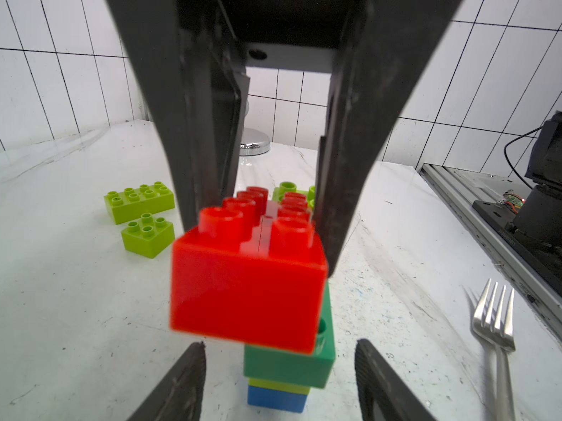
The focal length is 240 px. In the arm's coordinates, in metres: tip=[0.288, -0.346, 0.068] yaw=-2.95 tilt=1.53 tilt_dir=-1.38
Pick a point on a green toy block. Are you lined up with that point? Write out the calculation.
Green toy block: pixel (148, 234)
Where the gripper would land if lowered vertically: (269, 400)
Offset right in the picture ≈ -0.107 m
Offset up in the picture ≈ 0.115 m
Picture right, in the arm's axes = (cos(yaw), sin(yaw)) = (cos(-2.95), sin(-2.95)) = (-0.982, -0.190)
Picture up, in the arm's axes = (-sin(yaw), cos(yaw)) = (0.190, -0.982)
Move = offset right * picture right + offset up * picture up = -0.107 * (-0.982, -0.190) + 0.115 * (0.190, -0.982) = (0.127, -0.093) m
Target = tip + move = (0.288, -0.346) + (0.127, -0.093) = (0.415, -0.439) m
Length of the move = sqrt(0.127^2 + (-0.093)^2) = 0.157 m
Lined up (within 0.02 m)? 0.157 >= 0.02, so no
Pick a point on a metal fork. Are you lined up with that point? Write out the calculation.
Metal fork: pixel (487, 326)
Where the gripper would land if lowered vertically: (269, 400)
Offset right in the picture ≈ 0.170 m
Offset up in the picture ≈ 0.064 m
Picture right, in the arm's axes = (cos(yaw), sin(yaw)) = (cos(-2.95), sin(-2.95)) = (-0.982, -0.190)
Picture up, in the arm's axes = (-sin(yaw), cos(yaw)) = (0.190, -0.982)
Move = offset right * picture right + offset up * picture up = 0.170 * (-0.982, -0.190) + 0.064 * (0.190, -0.982) = (-0.155, -0.095) m
Target = tip + move = (0.288, -0.346) + (-0.155, -0.095) = (0.133, -0.441) m
Length of the move = sqrt((-0.155)^2 + (-0.095)^2) = 0.182 m
Lined up (within 0.02 m)? 0.182 >= 0.02, so no
